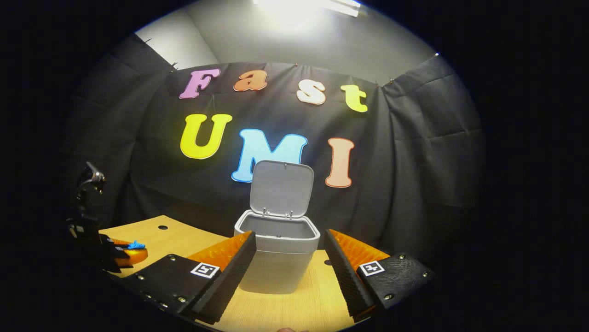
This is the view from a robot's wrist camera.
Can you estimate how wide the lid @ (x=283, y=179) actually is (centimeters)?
Around 19.9 cm, I'd say.
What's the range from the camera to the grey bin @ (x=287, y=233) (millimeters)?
Approximately 488 mm.
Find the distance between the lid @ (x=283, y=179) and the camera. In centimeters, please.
The depth is 47.0 cm.
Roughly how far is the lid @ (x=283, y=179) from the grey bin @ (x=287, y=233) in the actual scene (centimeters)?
approx 22.9 cm
